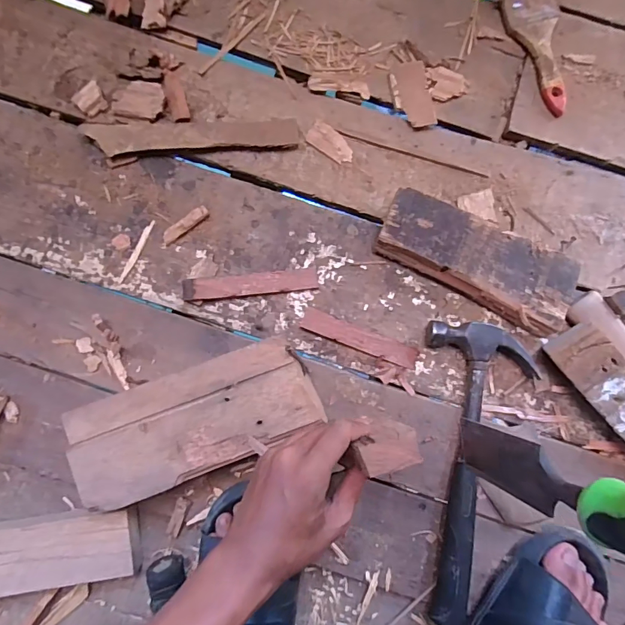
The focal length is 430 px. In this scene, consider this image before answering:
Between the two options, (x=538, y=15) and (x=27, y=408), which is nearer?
(x=27, y=408)

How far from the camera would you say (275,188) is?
51.6 cm

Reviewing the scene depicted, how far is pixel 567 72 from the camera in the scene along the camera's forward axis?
1.758ft

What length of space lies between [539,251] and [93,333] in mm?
505

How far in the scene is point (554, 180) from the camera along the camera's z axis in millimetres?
520

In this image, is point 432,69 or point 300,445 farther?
point 432,69

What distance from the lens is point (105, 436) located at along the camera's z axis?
0.423m

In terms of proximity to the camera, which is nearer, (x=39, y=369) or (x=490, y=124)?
(x=39, y=369)

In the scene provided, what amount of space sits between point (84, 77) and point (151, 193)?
16.8 cm

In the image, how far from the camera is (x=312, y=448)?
34.7 centimetres

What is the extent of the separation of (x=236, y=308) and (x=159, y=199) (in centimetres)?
15.9

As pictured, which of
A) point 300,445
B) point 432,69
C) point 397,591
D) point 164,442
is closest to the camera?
point 300,445

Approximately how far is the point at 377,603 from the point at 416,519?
0.324 feet

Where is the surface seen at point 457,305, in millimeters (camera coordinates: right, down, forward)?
(169, -8, 503)

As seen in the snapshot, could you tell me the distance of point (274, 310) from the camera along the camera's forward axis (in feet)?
1.631

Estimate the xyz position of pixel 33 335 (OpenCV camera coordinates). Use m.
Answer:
(-0.318, 0.026, 0.489)

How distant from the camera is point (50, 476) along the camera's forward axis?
470 mm

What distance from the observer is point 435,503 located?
474 millimetres

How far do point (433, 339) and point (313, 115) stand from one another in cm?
30.2

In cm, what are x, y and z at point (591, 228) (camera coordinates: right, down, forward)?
(33.2, -9.9, 51.1)

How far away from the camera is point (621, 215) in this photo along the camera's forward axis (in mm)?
514

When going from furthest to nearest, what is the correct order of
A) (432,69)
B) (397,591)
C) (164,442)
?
1. (432,69)
2. (397,591)
3. (164,442)

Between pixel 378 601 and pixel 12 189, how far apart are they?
0.620 m
